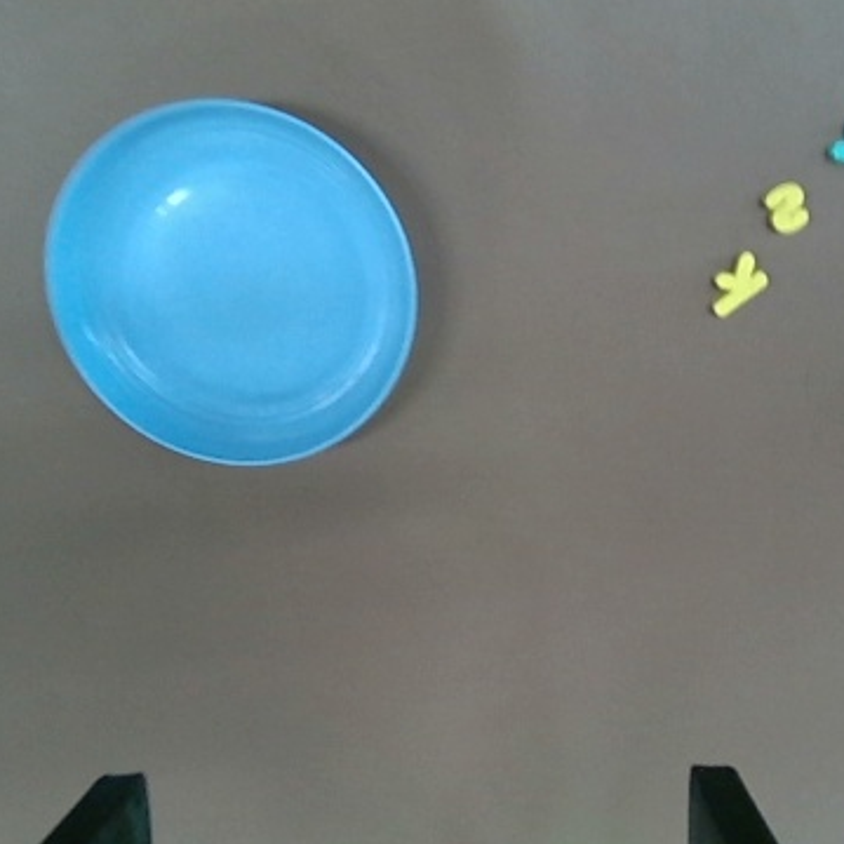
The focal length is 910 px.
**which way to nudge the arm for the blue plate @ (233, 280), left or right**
Left

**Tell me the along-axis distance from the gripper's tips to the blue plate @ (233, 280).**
351 millimeters

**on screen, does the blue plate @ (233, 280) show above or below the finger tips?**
Above

